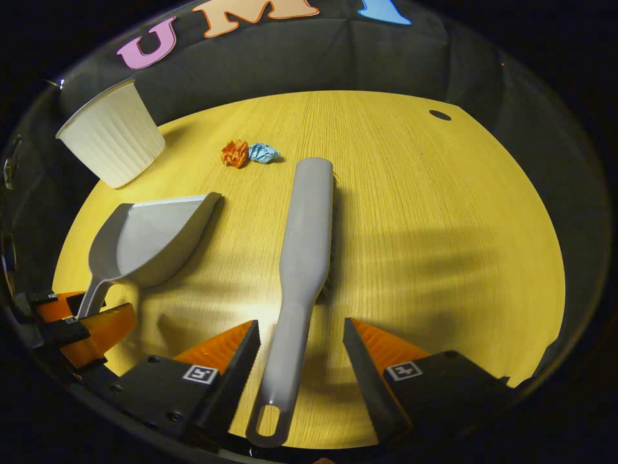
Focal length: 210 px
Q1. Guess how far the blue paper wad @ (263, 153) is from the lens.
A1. 25.7 cm.

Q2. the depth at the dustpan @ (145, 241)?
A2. 22.4 cm.

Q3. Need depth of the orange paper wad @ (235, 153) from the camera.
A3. 26.6 cm.

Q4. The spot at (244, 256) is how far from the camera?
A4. 19.6 cm.

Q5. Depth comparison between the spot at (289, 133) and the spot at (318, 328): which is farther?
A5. The spot at (289, 133).

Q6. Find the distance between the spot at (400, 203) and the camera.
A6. 21.0 cm.

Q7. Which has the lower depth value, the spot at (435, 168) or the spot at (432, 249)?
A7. The spot at (432, 249).

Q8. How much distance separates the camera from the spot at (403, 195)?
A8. 21.5 cm.

